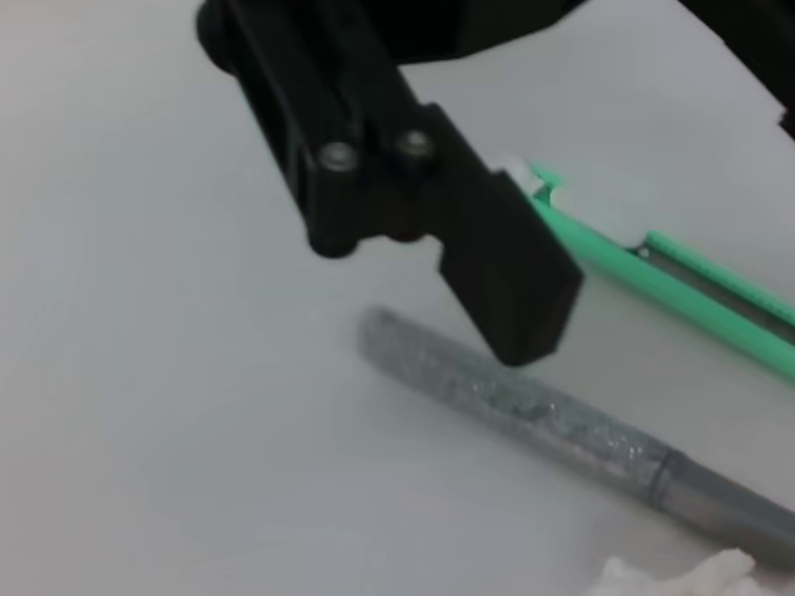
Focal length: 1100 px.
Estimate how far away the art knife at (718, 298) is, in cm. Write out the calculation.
Actual size ≈ 1.6 cm
Endpoints: (701, 330), (732, 274)
Apparent size = √((732 − 701)² + (330 − 274)²) = 64 px
Depth = focal length × actual size / apparent size = 1100 × 1.6 / 64 = 27.5 cm
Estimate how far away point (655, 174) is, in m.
0.32
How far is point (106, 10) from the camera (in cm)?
40.4
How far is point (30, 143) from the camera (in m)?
0.36
